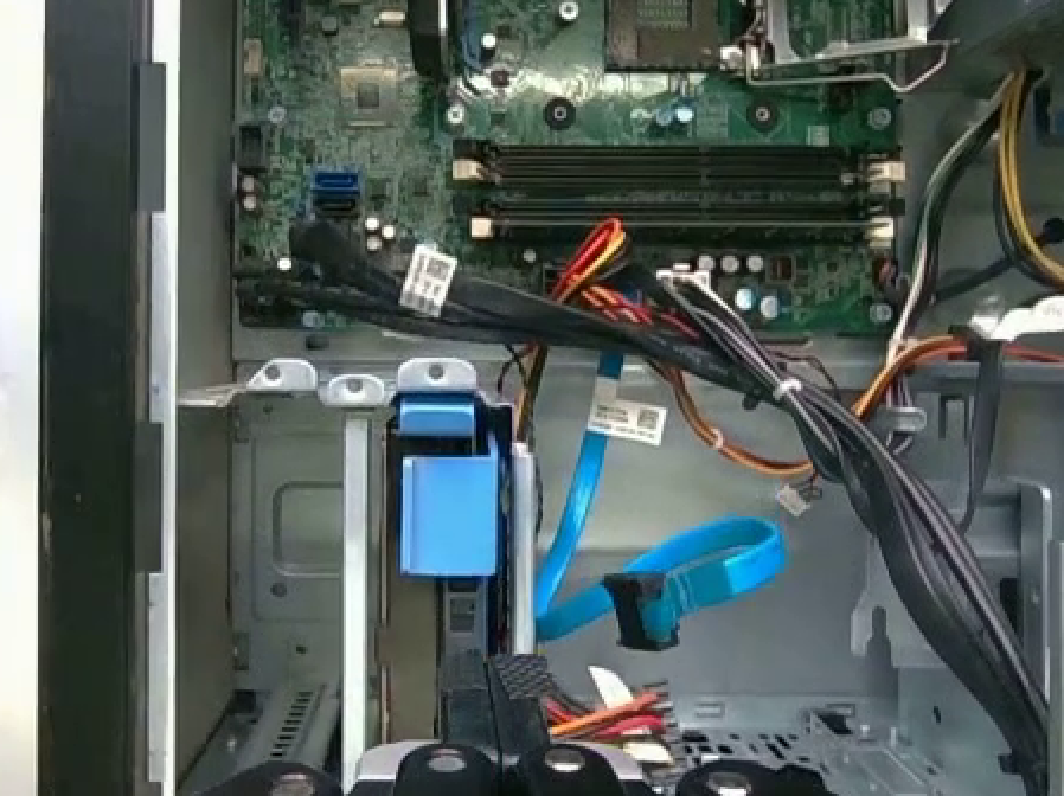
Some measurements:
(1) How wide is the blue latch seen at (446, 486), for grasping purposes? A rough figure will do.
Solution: Looks like 21mm.
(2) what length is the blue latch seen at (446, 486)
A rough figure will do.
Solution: I'd guess 40mm.
